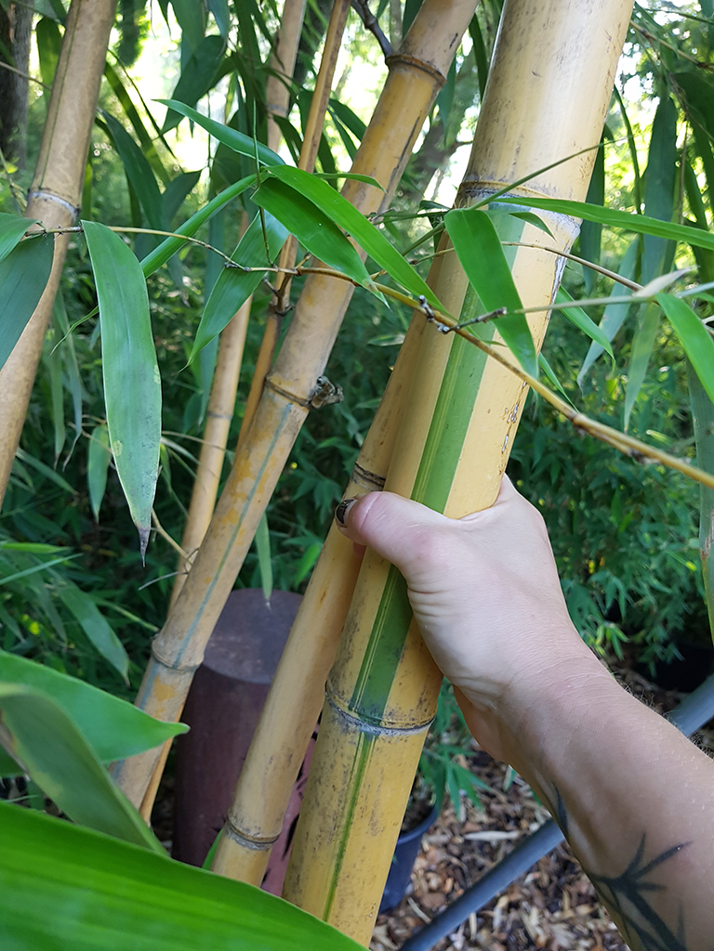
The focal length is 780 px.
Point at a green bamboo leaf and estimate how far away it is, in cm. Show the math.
Location: (127, 370)
Opposite edges: (102, 225), (142, 555)
Span in the image = √((142 - 102)² + (555 - 225)²) = 332 px
Physical span ≈ 17.0 cm
Depth = focal length · physical span / span in the image = 780 · 17.0 / 332 = 39.9 cm
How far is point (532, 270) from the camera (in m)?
0.448
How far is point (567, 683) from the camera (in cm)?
46.2
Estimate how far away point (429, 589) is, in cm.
46.3
